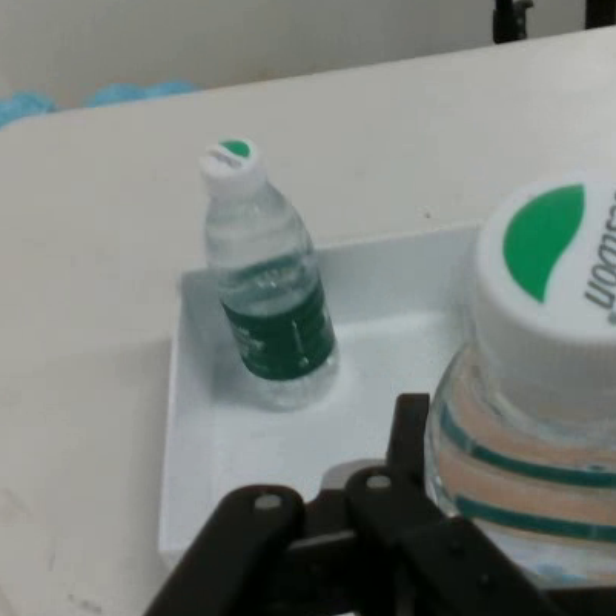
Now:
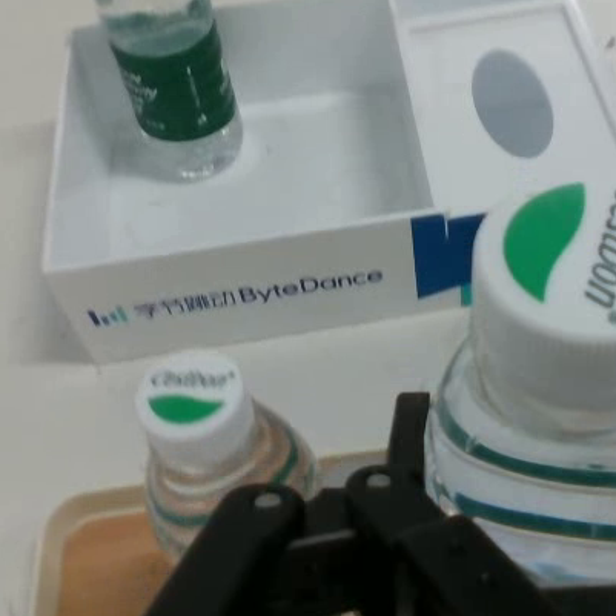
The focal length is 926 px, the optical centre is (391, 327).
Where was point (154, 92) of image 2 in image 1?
[260, 343]
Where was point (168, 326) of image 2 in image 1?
hidden
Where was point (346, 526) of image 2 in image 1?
on the gripper
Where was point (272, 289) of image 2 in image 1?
hidden
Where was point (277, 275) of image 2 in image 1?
hidden
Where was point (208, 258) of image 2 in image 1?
hidden
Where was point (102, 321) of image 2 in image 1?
hidden
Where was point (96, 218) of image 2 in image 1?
[201, 459]
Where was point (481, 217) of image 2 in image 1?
hidden
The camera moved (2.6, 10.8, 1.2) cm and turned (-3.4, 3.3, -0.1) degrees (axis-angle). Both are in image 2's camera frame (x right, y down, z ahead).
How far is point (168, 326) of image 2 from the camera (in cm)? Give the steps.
Match in image 1: hidden, so can't triangulate
Estimated depth: about 48.6 cm
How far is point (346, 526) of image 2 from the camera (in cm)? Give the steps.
Match in image 1: it moves with the camera, so can't triangulate
Estimated depth: about 14.3 cm
